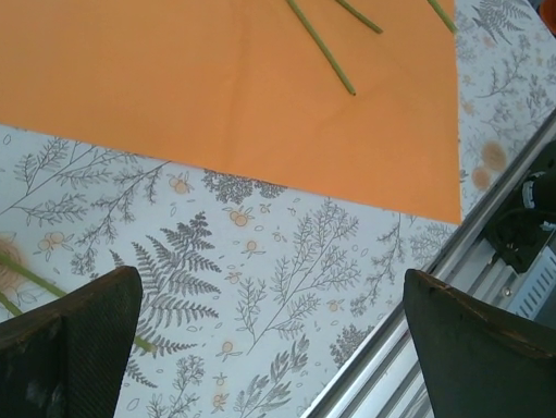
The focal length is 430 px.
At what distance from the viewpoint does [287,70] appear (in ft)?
1.439

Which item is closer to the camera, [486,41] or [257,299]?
[257,299]

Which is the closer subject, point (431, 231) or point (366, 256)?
point (366, 256)

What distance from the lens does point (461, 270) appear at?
466mm

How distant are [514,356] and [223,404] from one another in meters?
0.303

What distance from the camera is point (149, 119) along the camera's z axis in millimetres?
370

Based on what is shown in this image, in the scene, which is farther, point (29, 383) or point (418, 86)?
point (418, 86)

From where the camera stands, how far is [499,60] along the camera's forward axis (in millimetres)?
574

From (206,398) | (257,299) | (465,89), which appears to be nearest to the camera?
(206,398)

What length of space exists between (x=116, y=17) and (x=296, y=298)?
29.9 cm

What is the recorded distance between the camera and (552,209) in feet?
1.601

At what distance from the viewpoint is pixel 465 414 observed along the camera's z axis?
100mm

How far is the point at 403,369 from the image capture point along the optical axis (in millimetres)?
409

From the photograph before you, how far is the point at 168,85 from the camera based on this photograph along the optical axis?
38.4cm

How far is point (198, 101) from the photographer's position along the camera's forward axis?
1.287 ft

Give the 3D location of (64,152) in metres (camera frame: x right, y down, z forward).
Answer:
(-0.171, -0.045, 0.337)

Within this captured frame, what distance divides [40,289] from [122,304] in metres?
0.220

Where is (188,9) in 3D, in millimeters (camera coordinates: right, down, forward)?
(-86, -192, 411)

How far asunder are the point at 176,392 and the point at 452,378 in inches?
10.67

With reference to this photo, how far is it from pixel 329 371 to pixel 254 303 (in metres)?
0.094

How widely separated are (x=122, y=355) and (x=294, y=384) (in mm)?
266

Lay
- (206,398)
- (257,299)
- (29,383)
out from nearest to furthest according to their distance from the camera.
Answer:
(29,383)
(206,398)
(257,299)

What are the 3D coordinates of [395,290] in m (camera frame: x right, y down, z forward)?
(0.117, 0.081, 0.427)
